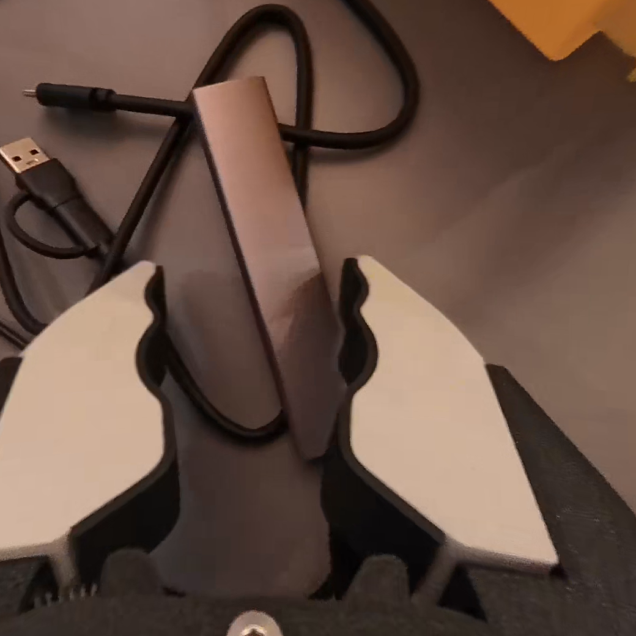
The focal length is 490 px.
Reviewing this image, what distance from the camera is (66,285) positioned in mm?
155

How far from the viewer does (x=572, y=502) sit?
74 mm

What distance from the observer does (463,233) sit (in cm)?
14.6

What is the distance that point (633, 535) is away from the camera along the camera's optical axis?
0.070m

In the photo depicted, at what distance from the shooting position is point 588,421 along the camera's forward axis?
5.62 inches

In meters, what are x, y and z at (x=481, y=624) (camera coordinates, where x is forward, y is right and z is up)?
(0.055, 0.016, -0.032)

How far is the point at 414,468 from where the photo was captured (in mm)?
75

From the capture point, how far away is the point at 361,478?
72mm

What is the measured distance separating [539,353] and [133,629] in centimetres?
12.5

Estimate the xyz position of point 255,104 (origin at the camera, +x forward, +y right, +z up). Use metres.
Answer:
(0.134, -0.018, 0.060)

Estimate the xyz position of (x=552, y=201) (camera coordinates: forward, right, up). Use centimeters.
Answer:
(14.4, 6.3, 3.2)

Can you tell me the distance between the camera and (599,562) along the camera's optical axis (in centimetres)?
6.7

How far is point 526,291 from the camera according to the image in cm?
14.4
